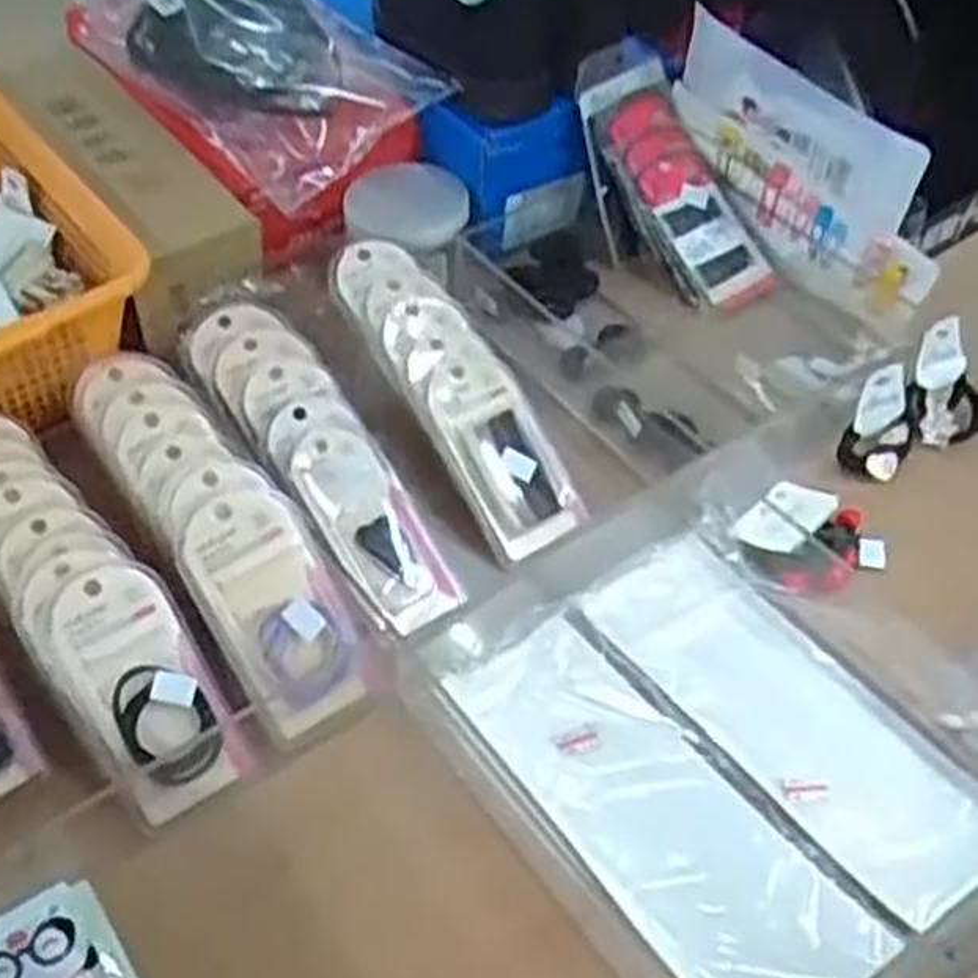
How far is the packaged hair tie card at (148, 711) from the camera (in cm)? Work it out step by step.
Edges: (72, 578), (202, 803)
Physical size: about 14.2 cm
Apparent size = sqrt((202 - 72)^2 + (803 - 578)^2) = 260 px
Focal length: about 1170 px
Depth = focal length * physical size / apparent size = 1170 * 14.2 / 260 = 63.9 cm
